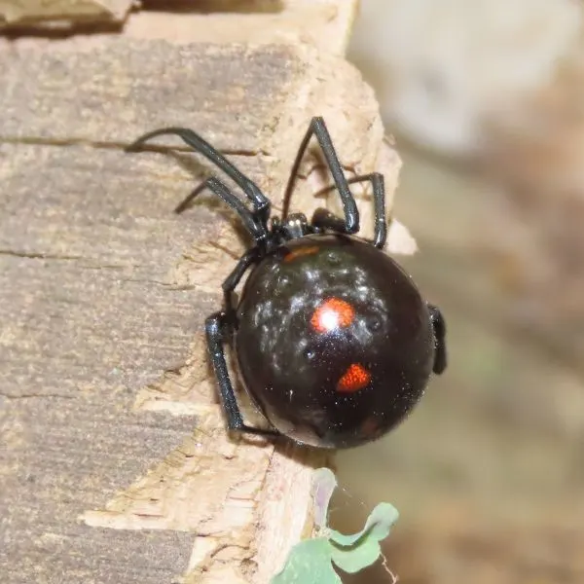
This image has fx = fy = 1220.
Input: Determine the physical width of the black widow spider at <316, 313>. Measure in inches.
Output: 0.5 inches.
